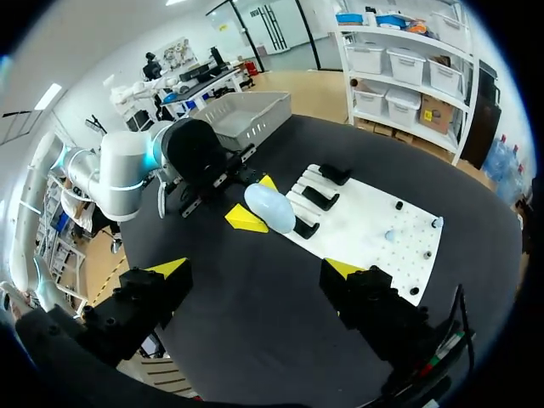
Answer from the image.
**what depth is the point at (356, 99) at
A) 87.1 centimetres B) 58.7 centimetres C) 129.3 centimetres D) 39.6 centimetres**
C

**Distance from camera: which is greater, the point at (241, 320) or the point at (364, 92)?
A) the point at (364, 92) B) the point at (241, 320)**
A

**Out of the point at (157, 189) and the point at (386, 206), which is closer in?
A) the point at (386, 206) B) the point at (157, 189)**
A

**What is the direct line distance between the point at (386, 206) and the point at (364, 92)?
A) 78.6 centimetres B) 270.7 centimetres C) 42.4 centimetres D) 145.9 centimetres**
D

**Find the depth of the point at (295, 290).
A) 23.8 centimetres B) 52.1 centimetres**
A

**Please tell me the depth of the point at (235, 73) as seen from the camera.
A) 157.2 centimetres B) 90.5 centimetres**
A

